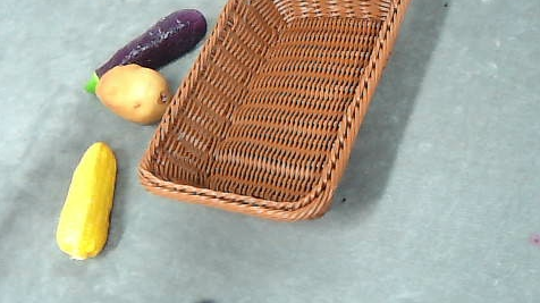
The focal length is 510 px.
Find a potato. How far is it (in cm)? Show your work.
Position in the image: (135, 91)
Edges: (121, 116), (145, 69)
Size in the image = √((145 - 121)² + (116 - 69)²) = 53 px
Physical size ≈ 5.7 cm
Distance from the camera = focal length × physical size / size in the image = 510 × 5.7 / 53 = 54.8 cm
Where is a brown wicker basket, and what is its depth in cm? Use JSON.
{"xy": [253, 139], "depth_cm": 50.6}
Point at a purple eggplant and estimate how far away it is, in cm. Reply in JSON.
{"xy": [175, 34], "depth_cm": 58.7}
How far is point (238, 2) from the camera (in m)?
0.525
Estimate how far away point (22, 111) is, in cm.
66.2
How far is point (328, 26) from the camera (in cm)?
54.5
